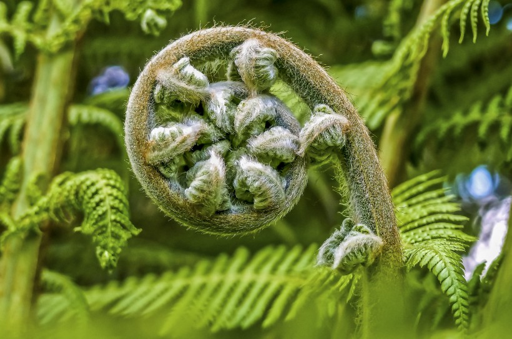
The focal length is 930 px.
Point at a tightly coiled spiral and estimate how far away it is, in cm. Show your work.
Pixel: (246, 135)
Opposite edges: (130, 96), (385, 184)
Apparent size = sqrt((385 - 130)**2 + (184 - 96)**2) = 270 px
Actual size ~ 6.3 cm
Depth = focal length * actual size / apparent size = 930 * 6.3 / 270 = 21.7 cm
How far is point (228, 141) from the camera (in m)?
0.22
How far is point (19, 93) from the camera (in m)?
0.44
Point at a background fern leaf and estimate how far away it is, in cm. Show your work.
Pixel: (221, 289)
Opposite edges: (41, 307), (356, 280)
Apparent size = sqrt((356 - 41)**2 + (307 - 280)**2) = 316 px
Actual size ~ 11.3 cm
Depth = focal length * actual size / apparent size = 930 * 11.3 / 316 = 33.3 cm
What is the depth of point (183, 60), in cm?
22.1
